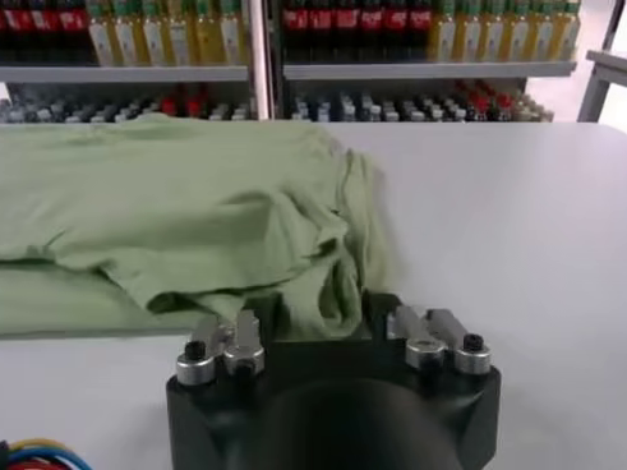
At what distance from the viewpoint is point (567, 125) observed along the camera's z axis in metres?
0.511

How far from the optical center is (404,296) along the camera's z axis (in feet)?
0.790

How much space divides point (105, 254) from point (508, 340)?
9.19 inches

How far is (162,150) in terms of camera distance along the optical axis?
42.9 cm

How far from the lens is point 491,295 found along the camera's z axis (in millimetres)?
241

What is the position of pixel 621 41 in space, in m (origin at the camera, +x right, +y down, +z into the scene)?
(1.320, -0.830, 1.741)

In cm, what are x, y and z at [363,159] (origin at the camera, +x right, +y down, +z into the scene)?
(4.6, -6.9, 38.3)

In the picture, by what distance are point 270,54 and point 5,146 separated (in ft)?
2.727

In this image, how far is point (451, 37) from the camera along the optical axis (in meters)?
1.216

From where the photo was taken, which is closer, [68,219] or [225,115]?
[68,219]

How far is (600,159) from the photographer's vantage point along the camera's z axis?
0.416 m

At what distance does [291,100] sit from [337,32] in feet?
0.984

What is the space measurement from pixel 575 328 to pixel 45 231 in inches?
12.98

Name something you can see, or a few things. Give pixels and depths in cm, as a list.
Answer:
- shirt [127, 192]: 34.5 cm

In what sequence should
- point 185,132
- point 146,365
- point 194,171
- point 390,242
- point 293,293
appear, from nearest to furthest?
point 146,365, point 293,293, point 390,242, point 194,171, point 185,132

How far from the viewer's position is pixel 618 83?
3.294ft

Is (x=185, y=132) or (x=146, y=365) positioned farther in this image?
(x=185, y=132)

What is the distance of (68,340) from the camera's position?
21.8cm
